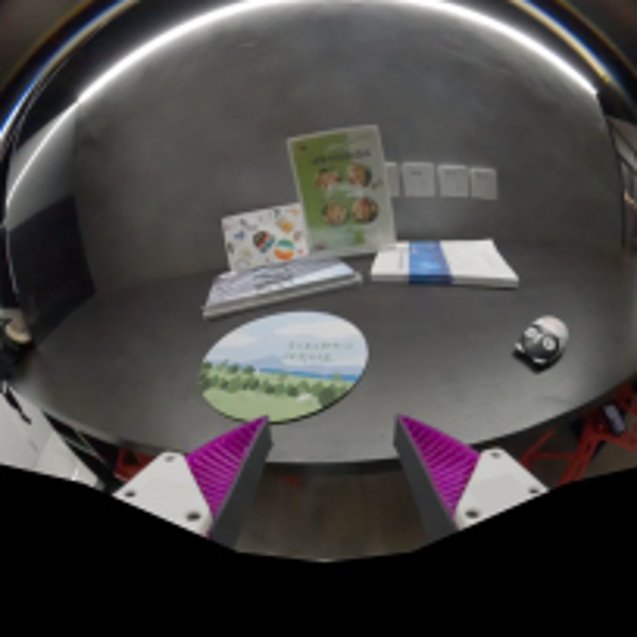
Q: What depth would a depth sensor at the camera report for the tabletop at (444, 335)? Use centimeters. A rough figure will do.
A: 33 cm.
Q: depth of the round mouse mat at (288, 360)
Use centimeters. A rough figure will do.
A: 33 cm.
Q: How much distance separates the camera from the point at (332, 154)? Use centimeters. A rough figure will do.
A: 54 cm.
Q: Say whether the point at (544, 388) sits closer to the lens than the point at (332, 98) does.
A: Yes.
